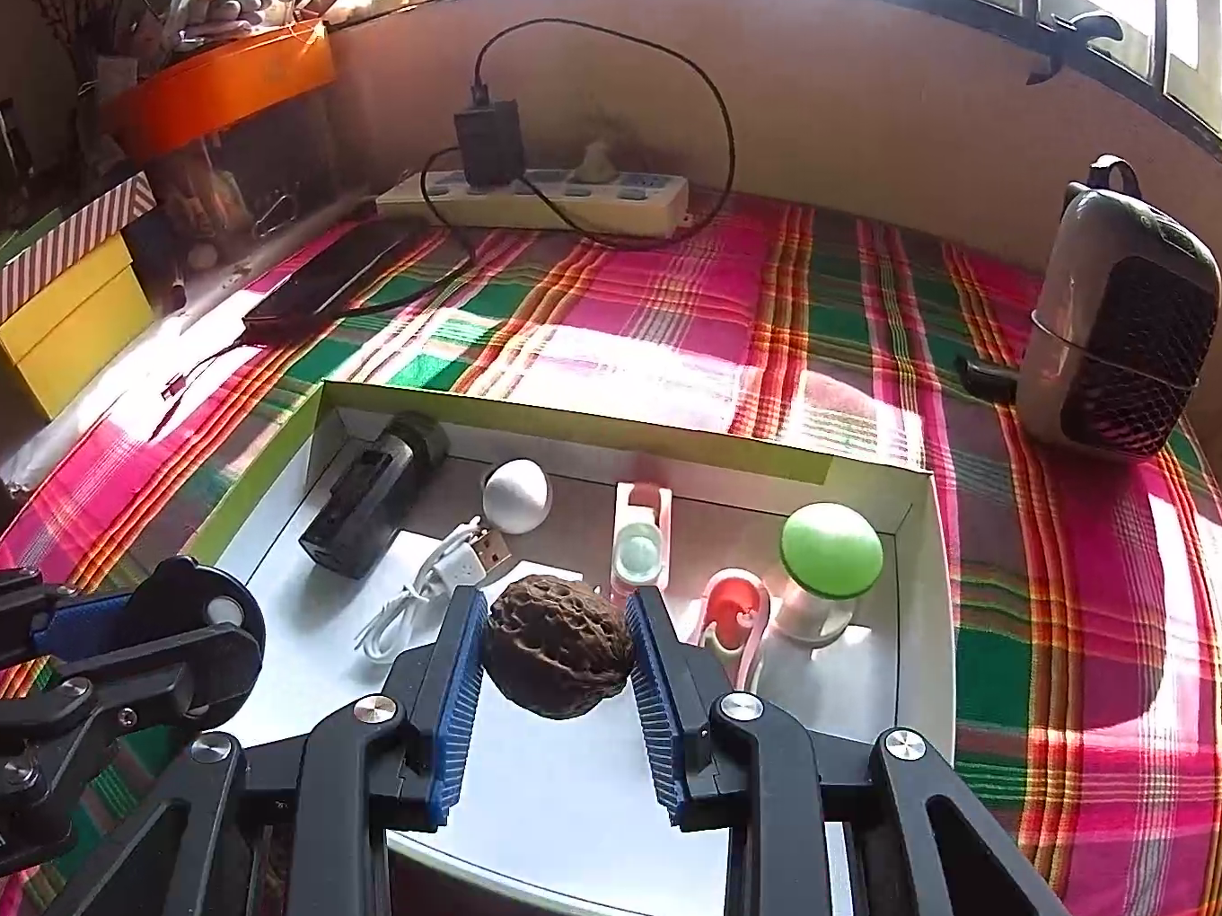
The white ball near x=516, y=492 width? Roughly is fine.
2 centimeters

Measure the white ball near x=516, y=492 to the green knob near x=830, y=550, straight line. Roughly is fine.
10 centimeters

